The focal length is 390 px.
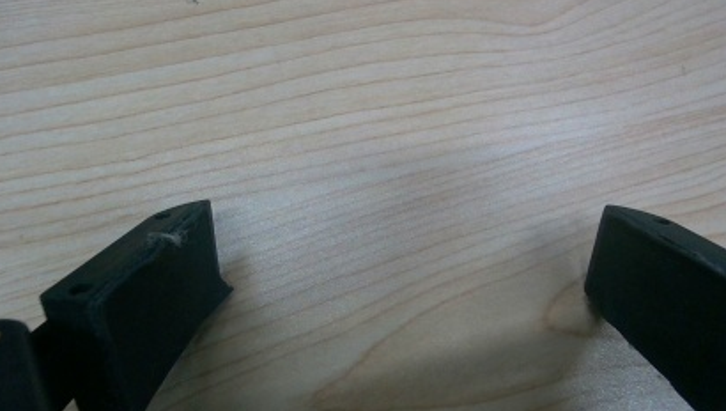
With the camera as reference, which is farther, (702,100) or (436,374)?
(702,100)

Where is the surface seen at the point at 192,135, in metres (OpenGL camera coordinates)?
(-0.053, 0.022, -0.119)

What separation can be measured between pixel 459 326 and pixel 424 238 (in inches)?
0.95

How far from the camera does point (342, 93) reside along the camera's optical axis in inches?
4.92

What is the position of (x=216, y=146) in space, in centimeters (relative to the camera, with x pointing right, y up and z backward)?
(-4.4, 1.8, -11.7)

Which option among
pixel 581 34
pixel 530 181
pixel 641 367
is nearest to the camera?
pixel 641 367

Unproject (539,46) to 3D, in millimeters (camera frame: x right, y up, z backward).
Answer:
(61, 55, -133)

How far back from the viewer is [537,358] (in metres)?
0.089

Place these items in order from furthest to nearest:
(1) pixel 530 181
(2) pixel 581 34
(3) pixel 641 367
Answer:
1. (2) pixel 581 34
2. (1) pixel 530 181
3. (3) pixel 641 367

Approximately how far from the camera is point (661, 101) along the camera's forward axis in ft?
0.398

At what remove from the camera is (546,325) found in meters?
0.092

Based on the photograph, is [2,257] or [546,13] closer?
[2,257]

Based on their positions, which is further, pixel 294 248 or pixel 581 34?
pixel 581 34

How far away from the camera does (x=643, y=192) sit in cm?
10.7

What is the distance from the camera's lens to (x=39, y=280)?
99mm

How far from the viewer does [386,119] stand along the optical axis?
12.0 cm

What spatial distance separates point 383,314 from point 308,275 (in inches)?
0.85

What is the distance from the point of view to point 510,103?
4.83 inches

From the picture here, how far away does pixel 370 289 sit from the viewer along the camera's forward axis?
98 mm

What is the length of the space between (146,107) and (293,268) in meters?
0.074

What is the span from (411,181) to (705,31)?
0.122 m

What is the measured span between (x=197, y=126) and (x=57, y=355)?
78mm

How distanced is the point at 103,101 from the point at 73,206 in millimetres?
37
